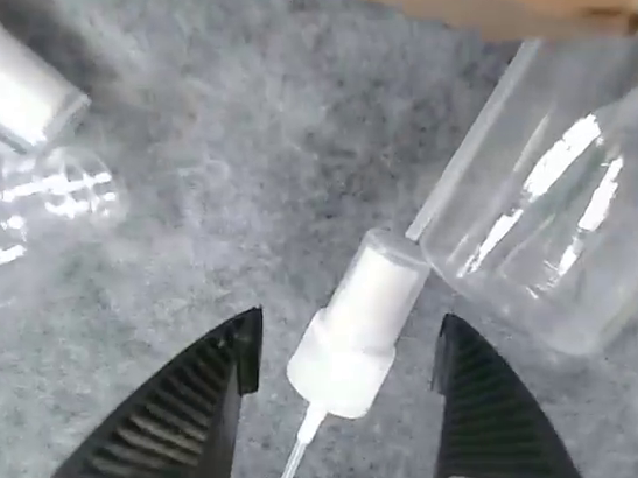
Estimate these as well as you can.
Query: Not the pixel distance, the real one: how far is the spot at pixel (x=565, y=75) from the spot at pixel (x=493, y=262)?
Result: 1.8in
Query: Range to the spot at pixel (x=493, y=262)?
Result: 5.2in
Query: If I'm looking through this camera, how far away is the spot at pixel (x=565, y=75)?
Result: 4.5in
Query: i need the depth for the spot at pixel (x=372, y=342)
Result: 5.0in
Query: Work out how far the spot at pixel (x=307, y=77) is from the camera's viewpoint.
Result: 4.6in
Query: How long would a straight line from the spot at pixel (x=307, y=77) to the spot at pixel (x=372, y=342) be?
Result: 2.5in
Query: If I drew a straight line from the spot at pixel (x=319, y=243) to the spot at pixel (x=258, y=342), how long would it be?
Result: 1.1in
